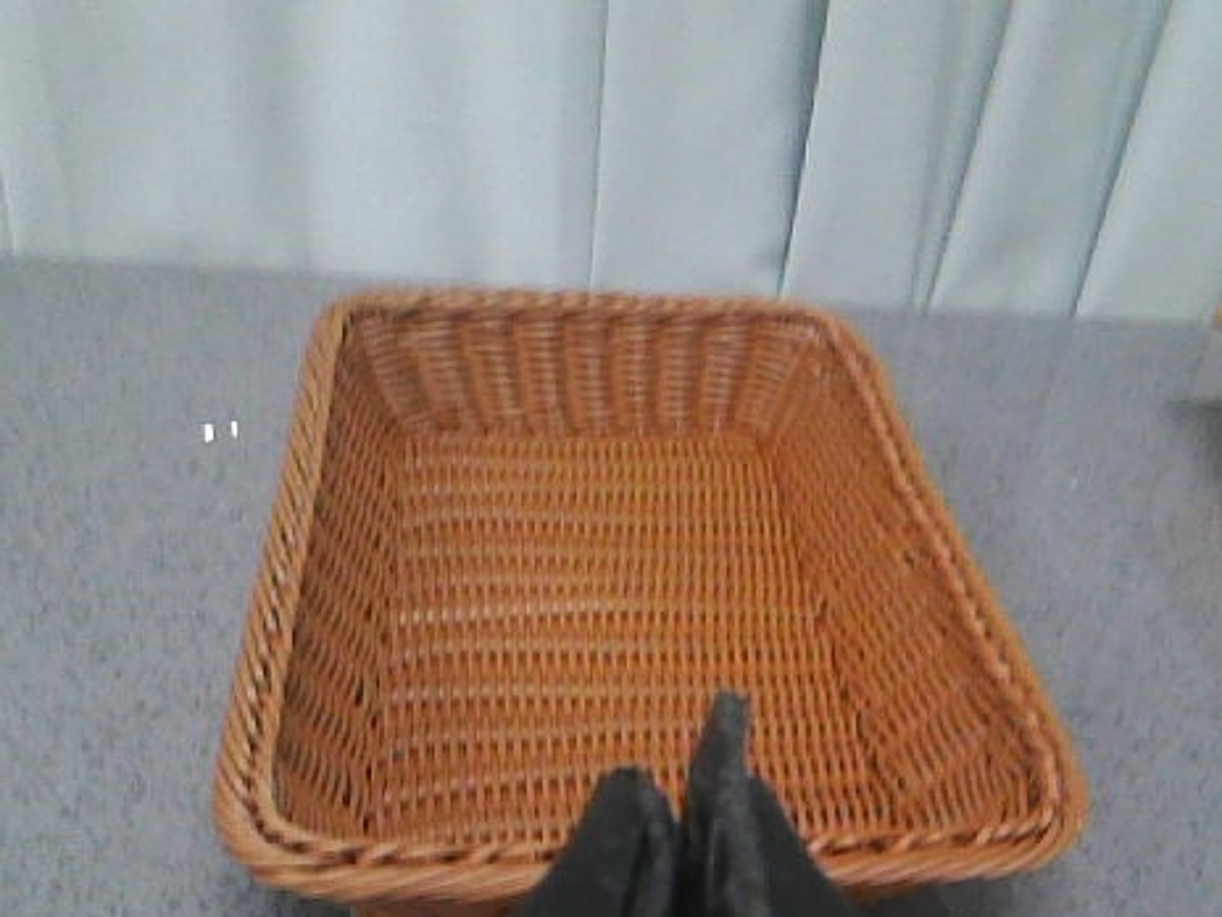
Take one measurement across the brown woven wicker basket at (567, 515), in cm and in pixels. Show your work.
Actual size: about 24.3 cm
Edge pixels: (247, 630), (973, 561)
Size in pixels = sqrt((973 - 247)^2 + (630 - 561)^2) = 729 px
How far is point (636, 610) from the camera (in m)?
0.501
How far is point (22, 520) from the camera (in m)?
0.525
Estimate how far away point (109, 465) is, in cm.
56.4
